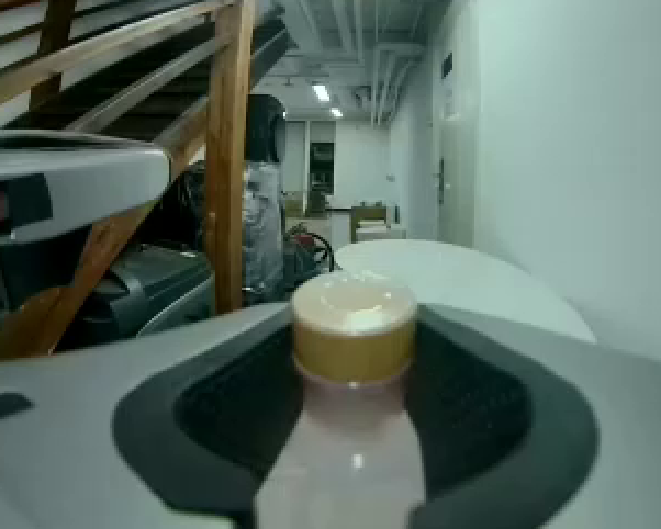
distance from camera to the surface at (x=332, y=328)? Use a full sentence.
Along the camera's viewing axis, the surface at (x=332, y=328) is 0.091m out.
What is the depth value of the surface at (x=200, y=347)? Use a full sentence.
The surface at (x=200, y=347) has a depth from the camera of 0.083m.
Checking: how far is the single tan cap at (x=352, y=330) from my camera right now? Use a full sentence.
Measured from the camera, the single tan cap at (x=352, y=330) is 0.090m away.
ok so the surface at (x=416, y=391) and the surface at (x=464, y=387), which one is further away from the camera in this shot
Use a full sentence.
Depth comparison of the surface at (x=416, y=391) and the surface at (x=464, y=387): the farther is the surface at (x=416, y=391).
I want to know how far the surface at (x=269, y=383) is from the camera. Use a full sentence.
The photo places the surface at (x=269, y=383) at a depth of 0.096m.
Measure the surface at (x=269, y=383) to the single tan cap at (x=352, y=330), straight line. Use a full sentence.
The distance of the surface at (x=269, y=383) from the single tan cap at (x=352, y=330) is about 0.028m.
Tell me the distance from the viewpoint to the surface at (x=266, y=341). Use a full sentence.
The z-distance from the camera to the surface at (x=266, y=341) is 0.092m.
